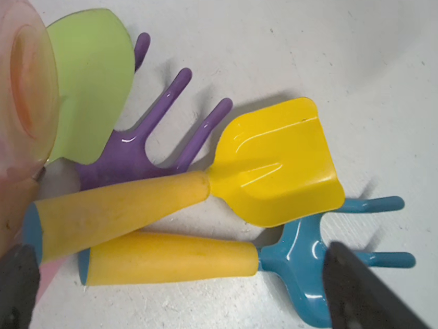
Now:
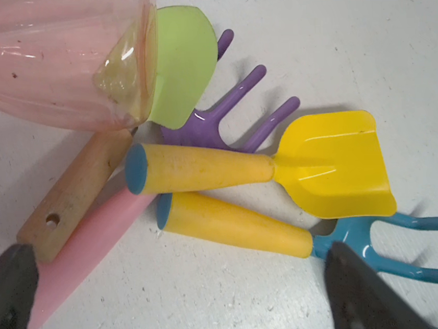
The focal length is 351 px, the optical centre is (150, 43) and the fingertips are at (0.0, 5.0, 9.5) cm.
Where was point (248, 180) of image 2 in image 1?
[179, 207]
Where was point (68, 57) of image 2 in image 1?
out of view
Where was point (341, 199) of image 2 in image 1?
[287, 199]
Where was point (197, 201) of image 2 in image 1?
[122, 245]
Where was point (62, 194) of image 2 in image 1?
out of view
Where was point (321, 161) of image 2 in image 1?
[264, 161]
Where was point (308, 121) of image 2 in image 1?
[245, 121]
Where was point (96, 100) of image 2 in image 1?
out of view
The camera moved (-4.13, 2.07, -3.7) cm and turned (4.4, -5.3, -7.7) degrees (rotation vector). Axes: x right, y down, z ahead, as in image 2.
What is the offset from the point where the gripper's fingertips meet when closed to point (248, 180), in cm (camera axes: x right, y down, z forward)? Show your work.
Same point in image 1: (179, 207)
Lens distortion: small
Corrected for the turn = (179, 207) rotated by (-4.4, 5.3, 7.7) degrees = (188, 248)
Disparity in y = 248 - 180 = 68 px
Pixels from centre = 248 - 43 = 205 px
Depth = (focal length × move down - pixels from centre × move ahead) / disparity = (351 × 2.07 - 205 × (-3.7)) / 68 = (726.57 - (-758.5)) / 68 = 1485.07 / 68 = 21.8 cm
Right of the camera ≈ 6.0 cm
Down from the camera ≈ 7.9 cm
Offset = (right, down, depth) - fingertips = (6.0, 7.9, 21.8) - (0.0, 5.0, 9.5) = (6.0, 2.9, 12.3) cm
Between the fingers? no
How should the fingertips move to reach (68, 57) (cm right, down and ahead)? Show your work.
Same point in image 1: out of view, so can't triangulate
Estimated depth ≈ 17.9 cm
Right of the camera = (x - centre x) × depth / focal length = (68 - 150) × 17.9 / 351 = -4.2 cm
Down from the camera = (y - centre y) × depth / focal length = (57 - 43) × 17.9 / 351 = 0.7 cm
Offset = (right, down, depth) - fingertips = (-4.2, 0.7, 17.9) - (0.0, 5.0, 9.5) = (-4.2, -4.3, 8.4) cm
Between the fingers? no
